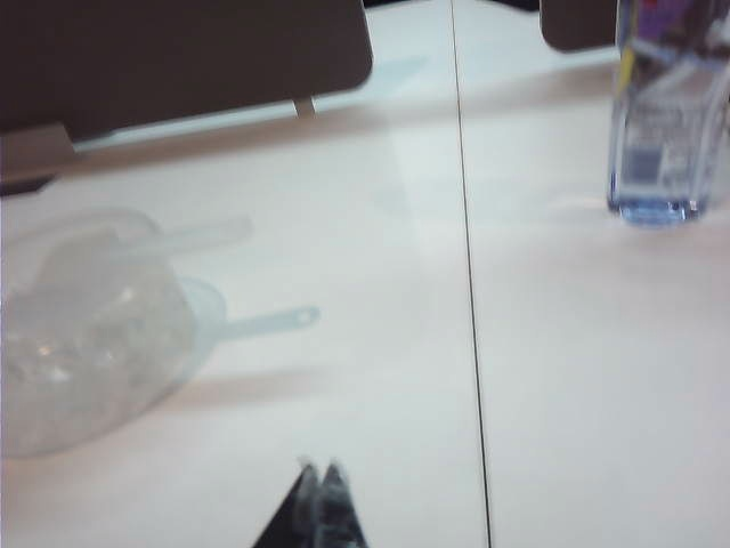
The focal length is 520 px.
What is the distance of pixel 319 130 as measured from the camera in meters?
0.64

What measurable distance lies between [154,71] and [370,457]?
61.5cm

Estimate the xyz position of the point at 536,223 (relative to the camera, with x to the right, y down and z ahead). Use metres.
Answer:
(0.121, -0.036, 0.382)

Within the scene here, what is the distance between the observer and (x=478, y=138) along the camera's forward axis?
526 mm

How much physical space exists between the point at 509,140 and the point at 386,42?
53.7 cm

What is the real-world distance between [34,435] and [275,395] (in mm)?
127

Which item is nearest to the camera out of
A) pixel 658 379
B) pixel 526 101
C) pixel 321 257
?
pixel 658 379

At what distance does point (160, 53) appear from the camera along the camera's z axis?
0.66 meters

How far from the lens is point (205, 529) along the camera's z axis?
23.1 centimetres

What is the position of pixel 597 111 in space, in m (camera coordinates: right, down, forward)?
(0.228, -0.163, 0.528)

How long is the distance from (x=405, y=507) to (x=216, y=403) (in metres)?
0.13

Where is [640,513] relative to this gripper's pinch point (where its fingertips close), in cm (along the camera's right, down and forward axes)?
(11.3, 5.6, 10.5)

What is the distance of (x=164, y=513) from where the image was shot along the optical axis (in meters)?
0.24

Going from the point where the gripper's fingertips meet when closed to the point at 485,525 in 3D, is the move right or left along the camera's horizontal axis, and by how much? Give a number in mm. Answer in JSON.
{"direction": "right", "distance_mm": 54}

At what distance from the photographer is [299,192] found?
0.50 metres

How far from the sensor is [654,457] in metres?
0.22

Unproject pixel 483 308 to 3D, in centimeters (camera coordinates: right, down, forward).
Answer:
(6.8, 2.2, 31.5)

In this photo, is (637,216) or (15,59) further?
(15,59)

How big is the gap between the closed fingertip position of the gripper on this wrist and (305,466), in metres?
0.16

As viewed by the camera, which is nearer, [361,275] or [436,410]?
[436,410]

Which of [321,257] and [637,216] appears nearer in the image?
[637,216]

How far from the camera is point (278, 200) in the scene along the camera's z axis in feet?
1.63

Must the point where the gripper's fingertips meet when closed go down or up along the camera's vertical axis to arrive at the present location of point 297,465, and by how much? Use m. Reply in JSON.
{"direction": "down", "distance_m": 0.055}

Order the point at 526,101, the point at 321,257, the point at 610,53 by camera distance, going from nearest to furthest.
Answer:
the point at 321,257
the point at 526,101
the point at 610,53

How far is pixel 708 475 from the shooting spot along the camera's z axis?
20.7 centimetres

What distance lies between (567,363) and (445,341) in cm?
6.6

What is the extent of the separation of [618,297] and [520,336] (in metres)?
0.06
